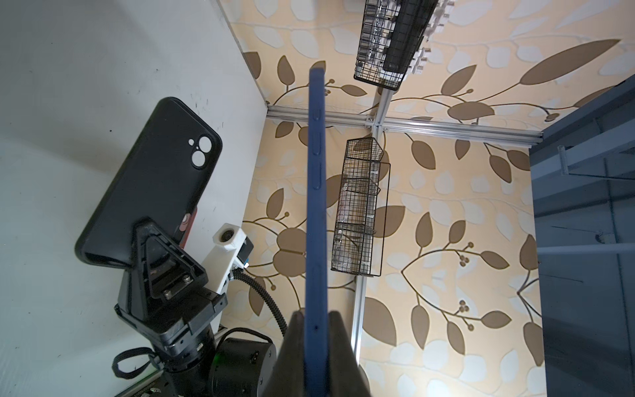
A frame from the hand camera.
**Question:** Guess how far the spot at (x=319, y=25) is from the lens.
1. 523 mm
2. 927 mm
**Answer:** 1. 523 mm

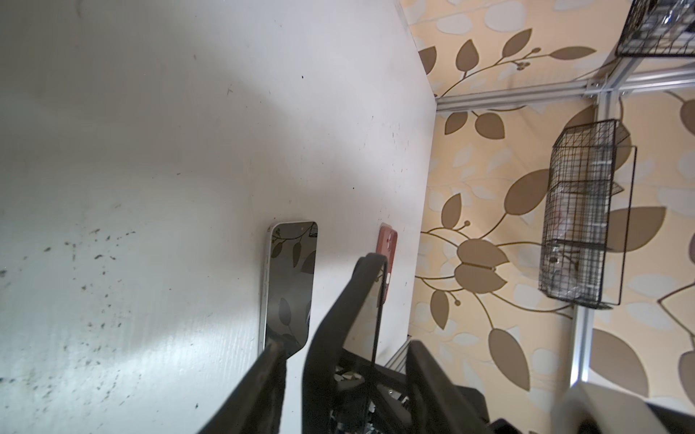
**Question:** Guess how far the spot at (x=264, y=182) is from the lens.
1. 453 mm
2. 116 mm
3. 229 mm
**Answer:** 3. 229 mm

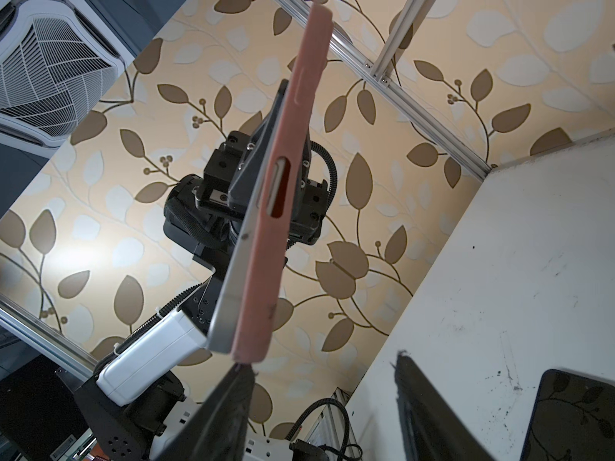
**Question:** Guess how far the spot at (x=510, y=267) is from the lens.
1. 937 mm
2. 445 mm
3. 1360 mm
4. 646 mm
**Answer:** 2. 445 mm

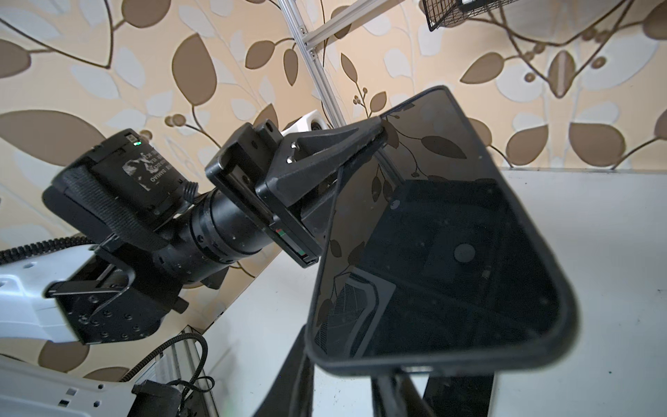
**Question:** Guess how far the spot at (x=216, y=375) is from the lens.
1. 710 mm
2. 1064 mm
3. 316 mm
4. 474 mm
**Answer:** 4. 474 mm

